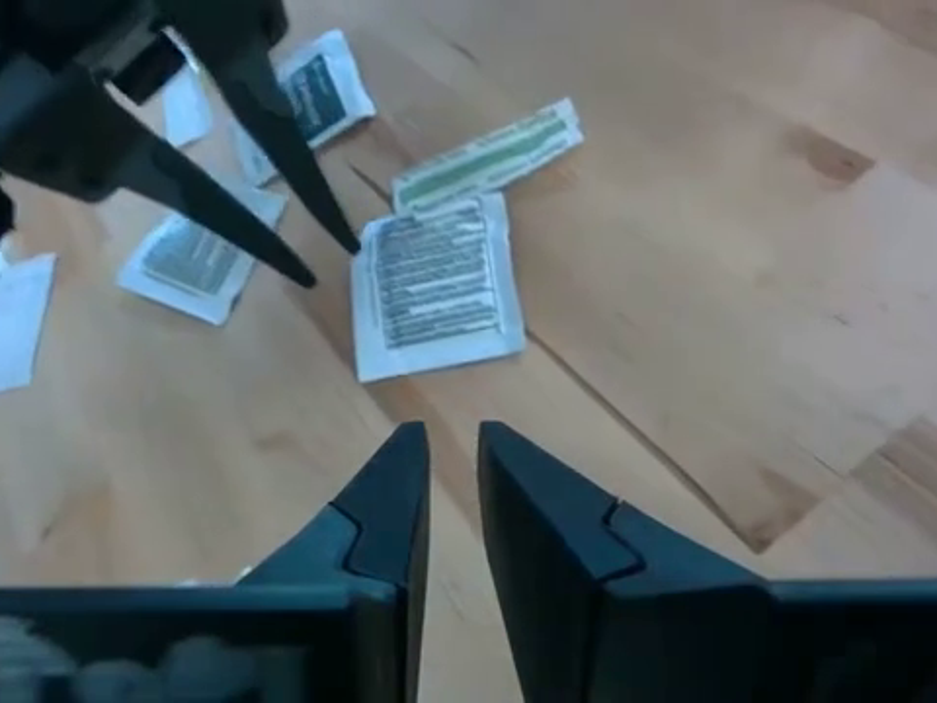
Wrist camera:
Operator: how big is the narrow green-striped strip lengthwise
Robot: Around 0.062 m.
